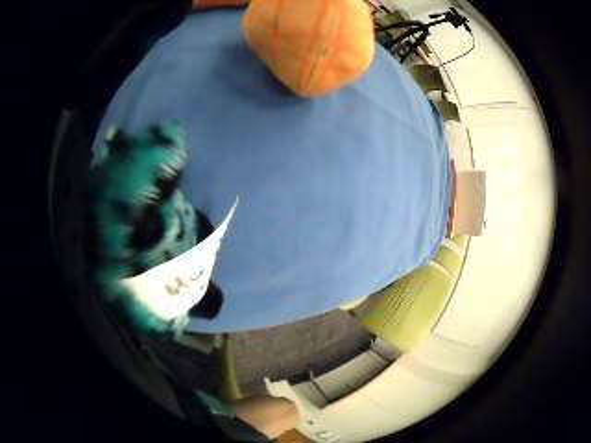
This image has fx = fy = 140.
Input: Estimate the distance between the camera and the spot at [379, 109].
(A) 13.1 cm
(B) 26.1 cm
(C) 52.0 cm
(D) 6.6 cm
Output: A
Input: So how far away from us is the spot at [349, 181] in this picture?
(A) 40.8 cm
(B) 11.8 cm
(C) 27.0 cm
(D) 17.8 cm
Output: B
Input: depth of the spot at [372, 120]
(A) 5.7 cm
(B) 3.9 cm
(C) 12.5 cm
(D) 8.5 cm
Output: C
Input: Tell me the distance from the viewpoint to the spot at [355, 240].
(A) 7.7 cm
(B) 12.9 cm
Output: B
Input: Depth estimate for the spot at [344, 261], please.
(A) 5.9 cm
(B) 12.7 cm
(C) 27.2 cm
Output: B
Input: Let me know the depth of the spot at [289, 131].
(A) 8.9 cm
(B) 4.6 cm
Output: A
